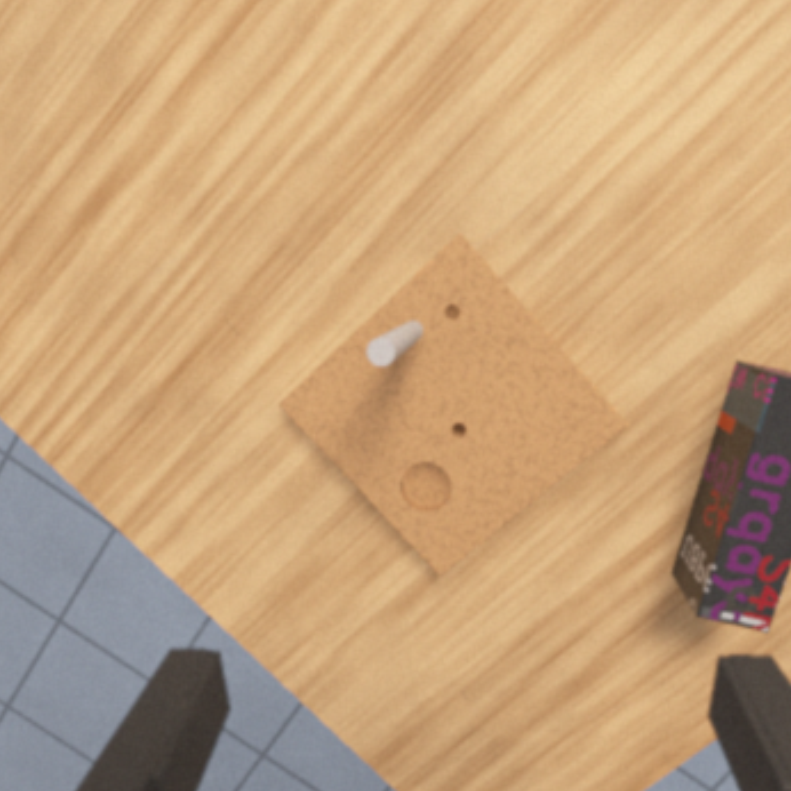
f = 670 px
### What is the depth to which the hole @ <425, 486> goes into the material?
Approx. 0.2 in

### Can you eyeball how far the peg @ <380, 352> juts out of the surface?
Approx. 2.7 in

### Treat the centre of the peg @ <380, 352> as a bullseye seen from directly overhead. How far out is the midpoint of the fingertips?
Approx. 1.9 in

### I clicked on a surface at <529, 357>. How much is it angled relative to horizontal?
Approx. 0°

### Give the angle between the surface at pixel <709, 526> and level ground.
Approx. 90°

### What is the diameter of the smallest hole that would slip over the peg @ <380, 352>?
Approx. 0.3 in

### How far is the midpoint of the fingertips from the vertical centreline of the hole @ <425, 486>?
Approx. 1.2 in

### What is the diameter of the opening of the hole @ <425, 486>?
Approx. 0.8 in

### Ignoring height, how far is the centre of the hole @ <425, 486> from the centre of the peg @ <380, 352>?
Approx. 2.4 in

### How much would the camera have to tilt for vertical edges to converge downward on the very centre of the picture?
Approx. 13°

